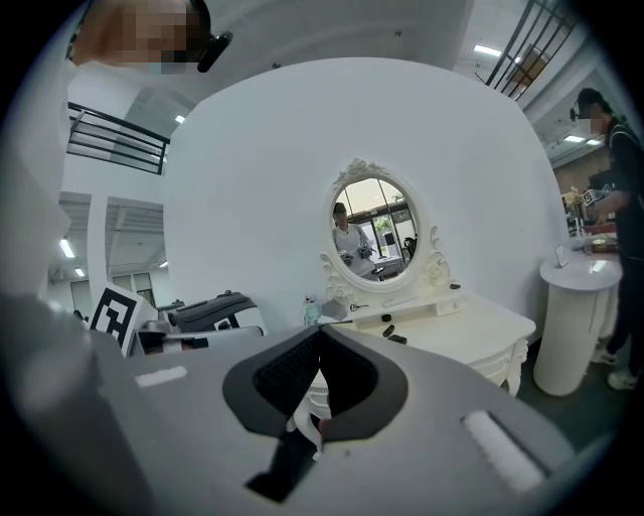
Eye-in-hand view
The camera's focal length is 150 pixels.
Is the spot at [231, 270] less than 80 cm away from where the picture was taken? Yes or no?

no

Find the depth of the spot at [329, 221]. I need it in cm.

81.3 cm.

Which one is more distant from the lens: the spot at [215, 236] or the spot at [461, 289]?

The spot at [215, 236] is further away.

Find the distance between the spot at [431, 167] and the camera. I need it in cm.

Somewhere near 64.5 cm.

Need depth of the spot at [312, 276] from the camera. I need it in cm.

Somewhere near 86.0 cm.

depth from camera for the spot at [459, 280]
I need it in cm.

The camera is 62.8 cm from the spot at [459, 280].

